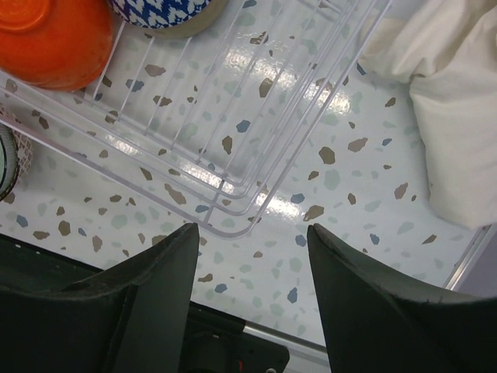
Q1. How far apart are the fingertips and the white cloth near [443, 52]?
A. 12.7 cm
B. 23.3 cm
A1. B.

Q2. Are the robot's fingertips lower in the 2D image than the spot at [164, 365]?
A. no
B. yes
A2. A.

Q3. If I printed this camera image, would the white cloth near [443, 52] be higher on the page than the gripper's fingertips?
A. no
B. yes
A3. B.

